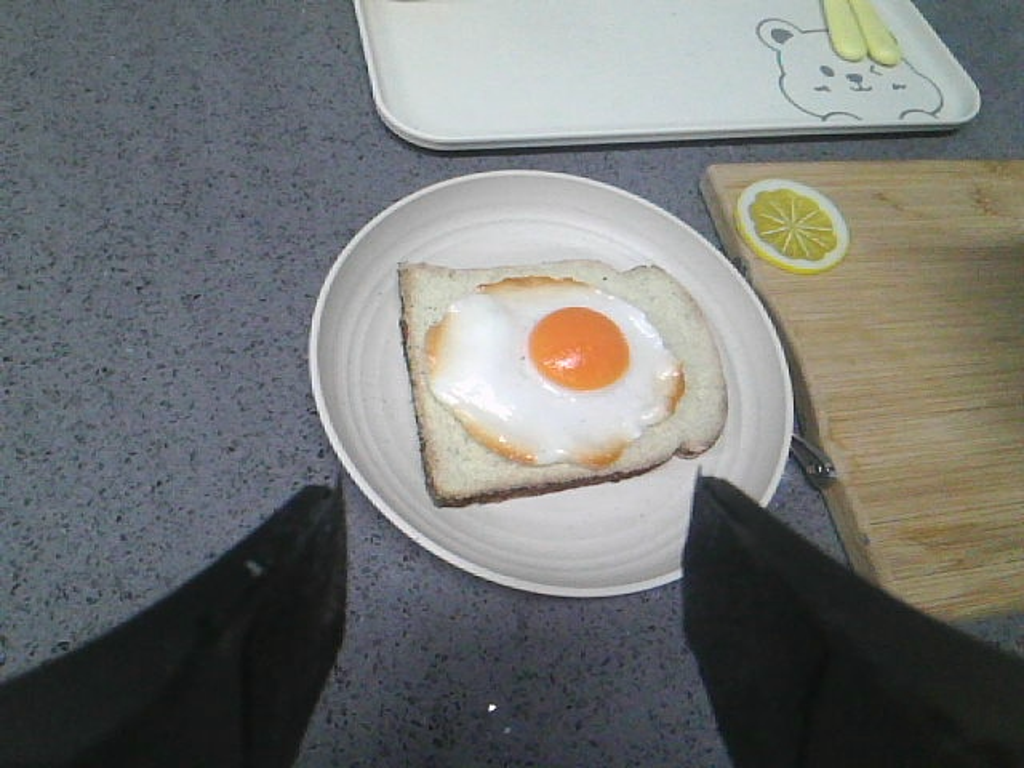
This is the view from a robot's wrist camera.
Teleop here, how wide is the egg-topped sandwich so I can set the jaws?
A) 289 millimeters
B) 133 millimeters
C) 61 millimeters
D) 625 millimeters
B)
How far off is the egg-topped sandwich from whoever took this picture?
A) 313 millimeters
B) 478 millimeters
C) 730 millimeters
A)
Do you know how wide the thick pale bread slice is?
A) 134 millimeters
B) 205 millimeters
A)
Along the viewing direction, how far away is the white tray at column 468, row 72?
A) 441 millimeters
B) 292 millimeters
A)
